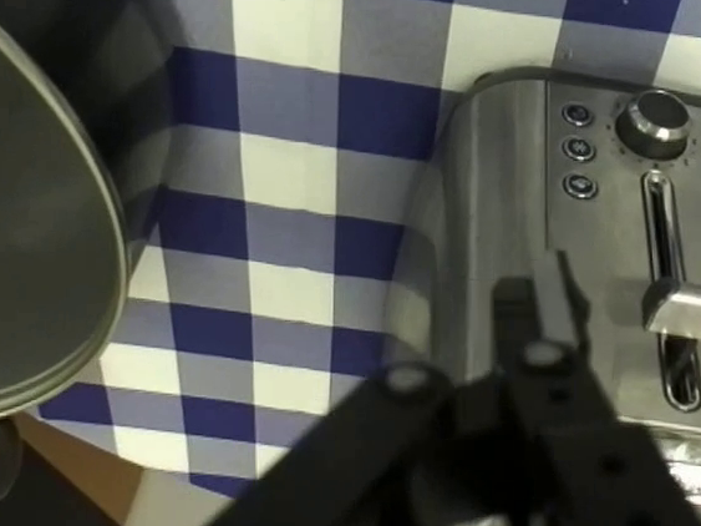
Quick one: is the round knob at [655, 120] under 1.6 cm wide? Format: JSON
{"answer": false}
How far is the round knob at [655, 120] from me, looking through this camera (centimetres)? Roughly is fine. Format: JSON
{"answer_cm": 33}
